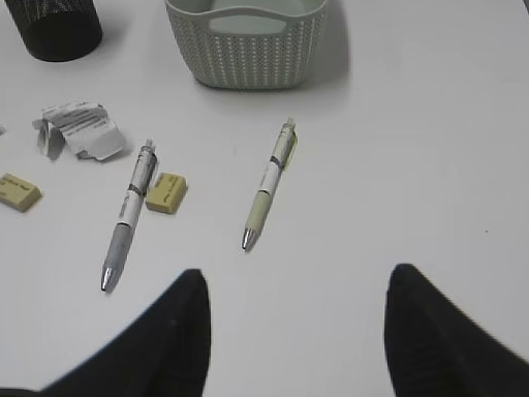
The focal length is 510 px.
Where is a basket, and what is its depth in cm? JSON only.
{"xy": [247, 28], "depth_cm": 46.2}
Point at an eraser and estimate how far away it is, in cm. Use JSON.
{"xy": [10, 189], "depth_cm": 40.2}
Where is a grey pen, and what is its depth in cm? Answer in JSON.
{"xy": [128, 219], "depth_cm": 39.1}
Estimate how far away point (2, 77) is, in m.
0.50
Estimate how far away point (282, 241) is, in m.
0.40
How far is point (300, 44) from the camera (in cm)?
45.3
